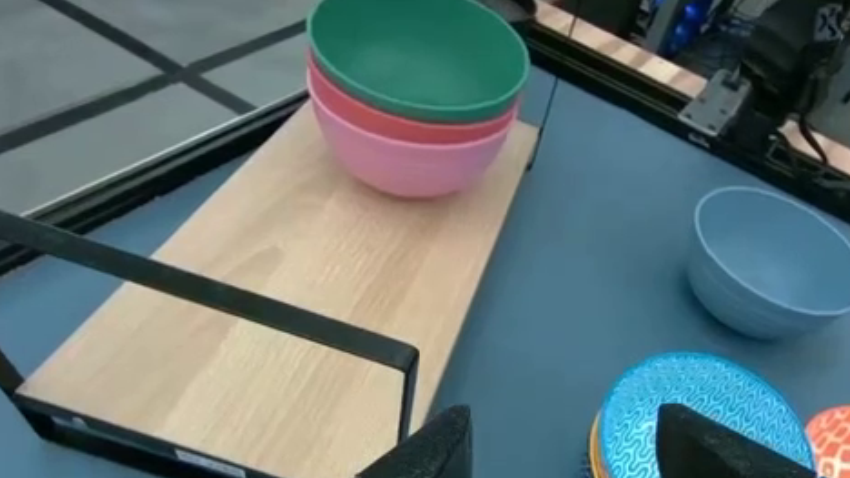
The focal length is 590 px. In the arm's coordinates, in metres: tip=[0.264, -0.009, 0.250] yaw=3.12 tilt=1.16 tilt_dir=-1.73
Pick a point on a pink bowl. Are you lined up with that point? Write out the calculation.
Pink bowl: at (411, 146)
Going straight down, the gripper lands: below the image
Gap right in the image ≈ -0.046 m
Gap up in the image ≈ 0.290 m
Image right, in the arm's axes = (cos(yaw), sin(yaw)) = (cos(3.12), sin(3.12)) = (-1.000, 0.022)
Image up, in the arm's axes = (-sin(yaw), cos(yaw)) = (-0.022, -1.000)
Move = gap right * image right + gap up * image up = -0.046 * (-1.000, 0.022) + 0.290 * (-0.022, -1.000) = (0.040, -0.291) m
New position = tip + move = (0.264, -0.009) + (0.040, -0.291) = (0.304, -0.300) m
Length of the move = sqrt(0.040^2 + (-0.291)^2) = 0.294 m
Lined up (within 0.02 m)? 0.294 >= 0.02, so no
